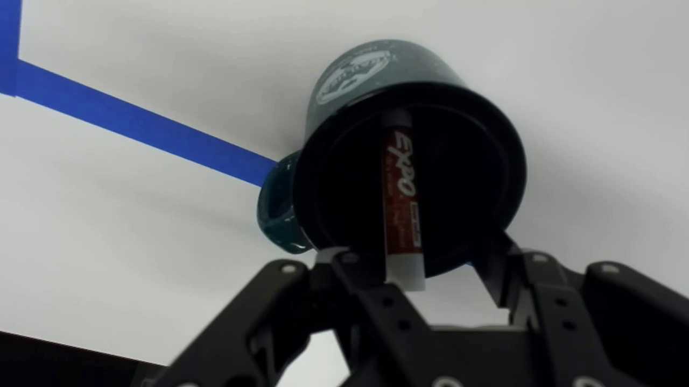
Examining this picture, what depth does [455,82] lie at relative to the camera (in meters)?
0.162

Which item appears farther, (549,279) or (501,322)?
(501,322)

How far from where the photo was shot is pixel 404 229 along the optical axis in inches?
7.23

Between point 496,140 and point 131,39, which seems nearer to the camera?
point 496,140

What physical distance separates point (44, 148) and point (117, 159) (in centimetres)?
4.3

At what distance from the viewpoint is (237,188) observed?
0.273 metres

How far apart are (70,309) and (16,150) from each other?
0.500 feet

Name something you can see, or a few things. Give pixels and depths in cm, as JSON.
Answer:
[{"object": "printed logo", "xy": [353, 78], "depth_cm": 17.5}]

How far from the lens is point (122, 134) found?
0.805 ft

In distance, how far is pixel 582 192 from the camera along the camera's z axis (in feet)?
0.947

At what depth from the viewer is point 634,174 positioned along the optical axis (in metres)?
0.282

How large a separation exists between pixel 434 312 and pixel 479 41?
0.237 meters

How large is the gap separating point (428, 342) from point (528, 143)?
220 millimetres

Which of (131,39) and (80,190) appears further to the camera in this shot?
(80,190)

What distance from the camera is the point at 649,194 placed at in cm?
29.2

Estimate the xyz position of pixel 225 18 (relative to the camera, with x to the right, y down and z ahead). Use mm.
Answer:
(-65, -94, 211)

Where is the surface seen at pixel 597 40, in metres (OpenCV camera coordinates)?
(0.144, -0.089, 0.226)

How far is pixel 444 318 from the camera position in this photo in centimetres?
36.7
